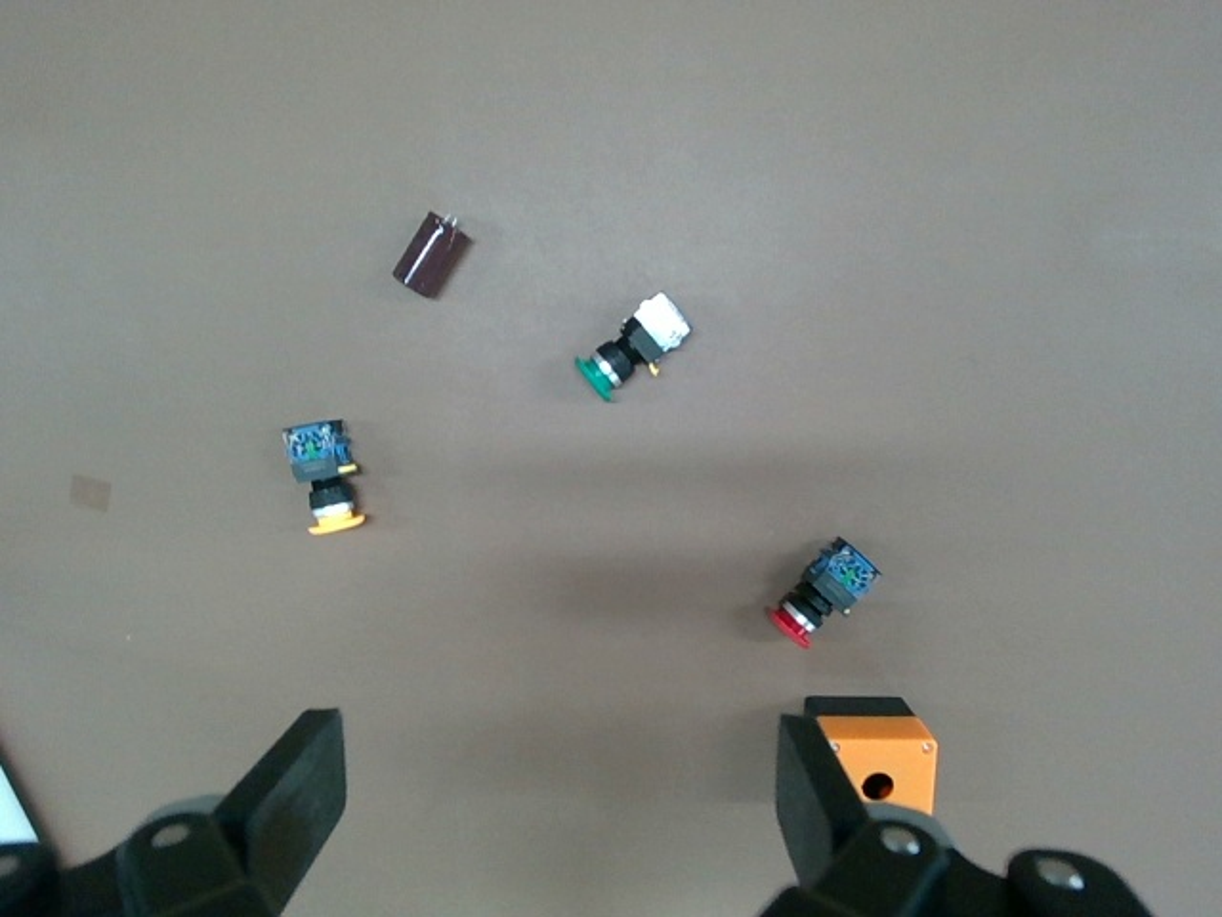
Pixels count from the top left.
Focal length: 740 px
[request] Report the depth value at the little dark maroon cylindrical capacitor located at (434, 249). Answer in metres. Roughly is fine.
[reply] 0.49 m.
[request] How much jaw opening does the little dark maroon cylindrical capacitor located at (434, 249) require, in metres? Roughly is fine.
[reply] 0.03 m.
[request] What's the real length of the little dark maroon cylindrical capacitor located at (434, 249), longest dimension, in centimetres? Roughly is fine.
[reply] 5 cm.
